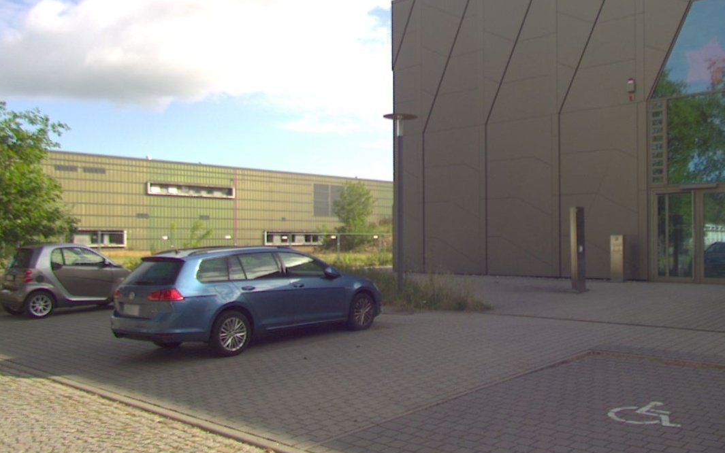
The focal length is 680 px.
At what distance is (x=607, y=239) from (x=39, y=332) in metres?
14.3

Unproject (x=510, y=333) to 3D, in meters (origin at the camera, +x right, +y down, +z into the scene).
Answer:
(2.27, 1.59, 10.17)

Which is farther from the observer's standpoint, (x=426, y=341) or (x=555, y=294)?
(x=555, y=294)

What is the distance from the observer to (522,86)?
21.1 m

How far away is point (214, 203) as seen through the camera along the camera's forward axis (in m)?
82.0

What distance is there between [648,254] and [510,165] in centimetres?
527

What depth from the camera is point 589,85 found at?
63.6 feet

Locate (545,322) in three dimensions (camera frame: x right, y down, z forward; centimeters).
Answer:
(313, 159, 1127)

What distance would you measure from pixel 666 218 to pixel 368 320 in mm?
10237

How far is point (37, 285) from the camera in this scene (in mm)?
15040

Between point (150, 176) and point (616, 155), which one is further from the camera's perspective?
point (150, 176)

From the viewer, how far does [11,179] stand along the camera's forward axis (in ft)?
56.5

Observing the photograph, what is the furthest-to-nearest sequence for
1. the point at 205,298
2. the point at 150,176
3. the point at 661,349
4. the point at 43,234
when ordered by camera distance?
the point at 150,176
the point at 43,234
the point at 205,298
the point at 661,349

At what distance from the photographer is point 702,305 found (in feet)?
41.4

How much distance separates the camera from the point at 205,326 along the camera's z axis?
362 inches

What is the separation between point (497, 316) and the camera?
1238 centimetres

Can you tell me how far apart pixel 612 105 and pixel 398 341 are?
12.1m

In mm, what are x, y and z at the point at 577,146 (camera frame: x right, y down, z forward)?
(6409, -2319, 19661)

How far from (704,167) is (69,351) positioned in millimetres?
41757

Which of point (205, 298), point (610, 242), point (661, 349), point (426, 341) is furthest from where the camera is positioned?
point (610, 242)

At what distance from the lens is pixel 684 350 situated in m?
8.33

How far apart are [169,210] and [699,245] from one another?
223 ft

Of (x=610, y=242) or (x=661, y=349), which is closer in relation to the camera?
(x=661, y=349)
